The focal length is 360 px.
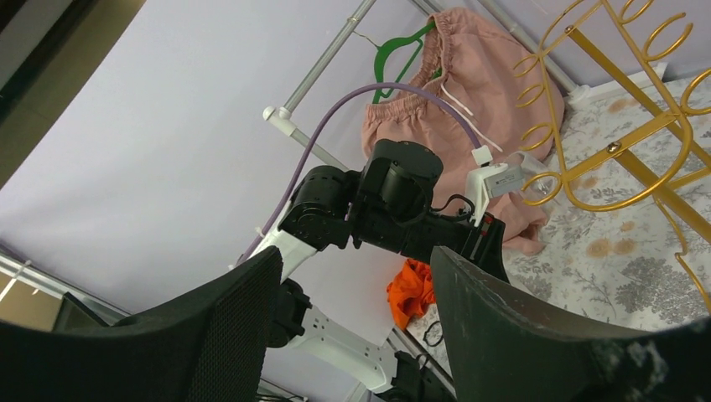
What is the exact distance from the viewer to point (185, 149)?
0.817m

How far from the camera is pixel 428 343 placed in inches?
32.21

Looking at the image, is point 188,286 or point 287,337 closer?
point 287,337

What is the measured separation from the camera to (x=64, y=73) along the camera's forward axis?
6.729 ft

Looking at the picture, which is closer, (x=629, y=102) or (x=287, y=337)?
(x=287, y=337)

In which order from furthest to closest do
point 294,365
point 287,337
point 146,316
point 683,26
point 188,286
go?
point 294,365, point 188,286, point 683,26, point 287,337, point 146,316

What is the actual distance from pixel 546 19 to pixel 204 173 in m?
0.813

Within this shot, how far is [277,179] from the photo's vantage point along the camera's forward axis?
870 millimetres

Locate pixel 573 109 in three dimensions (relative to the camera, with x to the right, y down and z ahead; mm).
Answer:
(518, -231, 866)

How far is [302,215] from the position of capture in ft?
1.234

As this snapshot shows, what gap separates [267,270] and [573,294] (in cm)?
61.9

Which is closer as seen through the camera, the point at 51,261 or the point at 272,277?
the point at 272,277

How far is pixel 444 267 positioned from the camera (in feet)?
0.408

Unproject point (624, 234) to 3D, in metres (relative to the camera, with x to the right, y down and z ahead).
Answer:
(0.426, 0.046, 0.576)

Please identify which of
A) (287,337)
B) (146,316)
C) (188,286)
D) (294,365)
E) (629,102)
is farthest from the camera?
(294,365)

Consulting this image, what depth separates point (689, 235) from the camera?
1.626ft

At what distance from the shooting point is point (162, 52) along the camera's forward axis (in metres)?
0.790

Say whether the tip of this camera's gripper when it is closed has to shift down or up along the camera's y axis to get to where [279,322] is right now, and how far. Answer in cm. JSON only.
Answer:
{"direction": "down", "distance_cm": 15.4}

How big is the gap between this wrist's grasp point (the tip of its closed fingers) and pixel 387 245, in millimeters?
243

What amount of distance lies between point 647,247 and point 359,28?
29.44 inches

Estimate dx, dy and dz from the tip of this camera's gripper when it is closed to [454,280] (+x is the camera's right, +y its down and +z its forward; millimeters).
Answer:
(30, 5, -37)

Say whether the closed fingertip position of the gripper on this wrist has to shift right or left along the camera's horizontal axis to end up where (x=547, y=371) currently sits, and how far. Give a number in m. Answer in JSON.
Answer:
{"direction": "right", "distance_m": 0.031}

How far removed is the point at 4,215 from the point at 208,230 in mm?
396

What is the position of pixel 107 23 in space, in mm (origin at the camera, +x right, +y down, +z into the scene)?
(-1465, -1063, 2089)

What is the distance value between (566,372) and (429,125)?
2.330ft

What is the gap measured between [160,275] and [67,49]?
79.45 inches

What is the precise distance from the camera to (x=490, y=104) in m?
0.774
